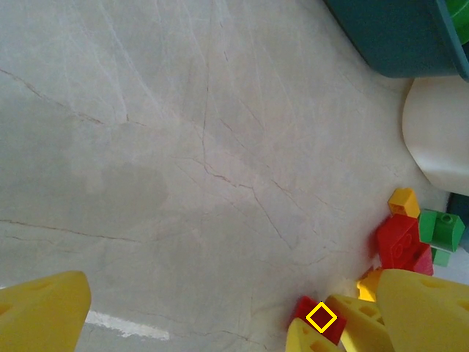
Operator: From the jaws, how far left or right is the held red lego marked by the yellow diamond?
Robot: 62 millimetres right.
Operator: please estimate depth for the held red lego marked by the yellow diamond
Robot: 197 millimetres.
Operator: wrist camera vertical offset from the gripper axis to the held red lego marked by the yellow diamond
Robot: 101 millimetres down.
